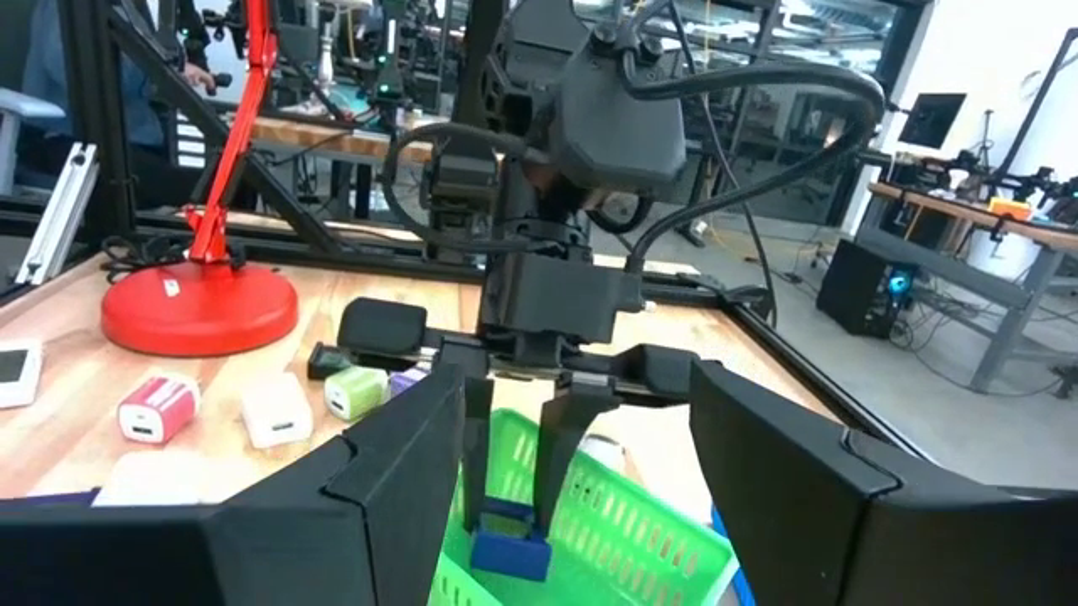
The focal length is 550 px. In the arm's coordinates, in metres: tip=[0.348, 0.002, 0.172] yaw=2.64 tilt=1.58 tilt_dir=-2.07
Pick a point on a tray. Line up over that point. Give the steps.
Tray: pixel (608, 522)
Going straight down, the gripper lands: below the image
Offset right in the image ≈ 0.047 m
Offset up in the image ≈ 0.131 m
Image right, in the arm's axes = (cos(yaw), sin(yaw)) = (cos(2.64), sin(2.64)) = (-0.877, 0.481)
Image up, in the arm's axes = (-sin(yaw), cos(yaw)) = (-0.481, -0.877)
Move = offset right × image right + offset up × image up = 0.047 × (-0.877, 0.481) + 0.131 × (-0.481, -0.877) = (-0.104, -0.092) m
New position = tip + move = (0.348, 0.002) + (-0.104, -0.092) = (0.244, -0.090) m
Distance to move = √((-0.104)² + (-0.092)²) = 0.139 m
Lined up before moving (within 0.02 m)? 0.139 ≥ 0.02, so no
